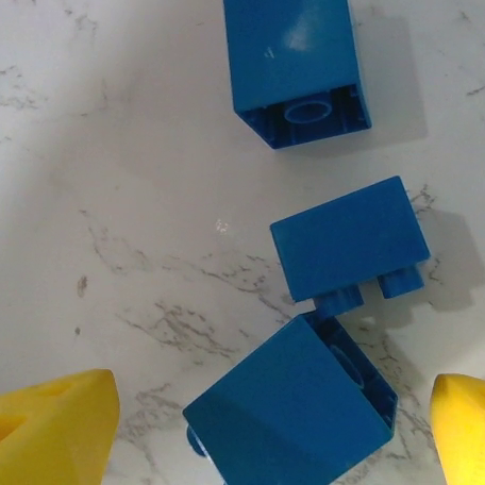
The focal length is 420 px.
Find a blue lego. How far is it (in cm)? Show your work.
Position in the image: (295, 70)
Endpoints: (230, 66), (354, 43)
Apparent span = √((354 − 230)² + (66 − 43)²) = 126 px
Real span ≈ 3.1 cm
Depth = focal length × real span / apparent span = 420 × 3.1 / 126 = 10.3 cm
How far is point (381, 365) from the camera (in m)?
0.116
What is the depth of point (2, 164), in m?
0.171
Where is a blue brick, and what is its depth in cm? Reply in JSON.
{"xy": [304, 410], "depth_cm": 9.1}
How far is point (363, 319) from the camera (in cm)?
11.9
